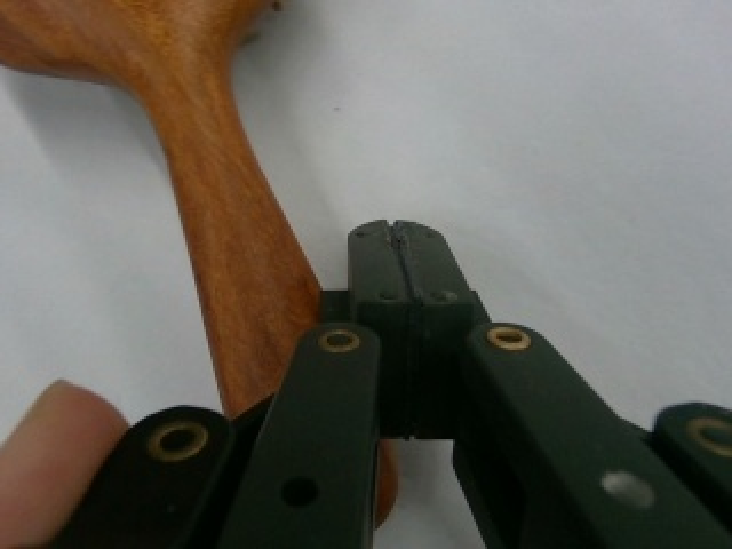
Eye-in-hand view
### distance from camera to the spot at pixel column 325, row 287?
Roughly 4.4 inches

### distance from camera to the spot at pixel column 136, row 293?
Roughly 4.7 inches

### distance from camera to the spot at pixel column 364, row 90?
Roughly 5.1 inches

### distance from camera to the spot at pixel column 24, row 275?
Roughly 4.8 inches

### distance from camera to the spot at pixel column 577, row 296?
Roughly 4.6 inches

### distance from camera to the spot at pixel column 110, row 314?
Roughly 4.7 inches

